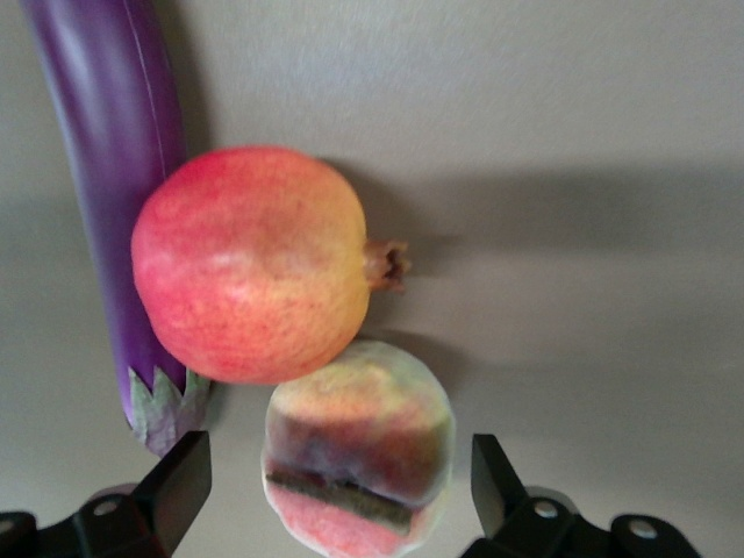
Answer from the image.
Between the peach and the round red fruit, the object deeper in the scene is the peach.
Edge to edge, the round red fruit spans 7.6 centimetres.
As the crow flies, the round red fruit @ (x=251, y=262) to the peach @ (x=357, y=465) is 7.5 centimetres.
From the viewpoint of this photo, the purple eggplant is 15.8 centimetres away.
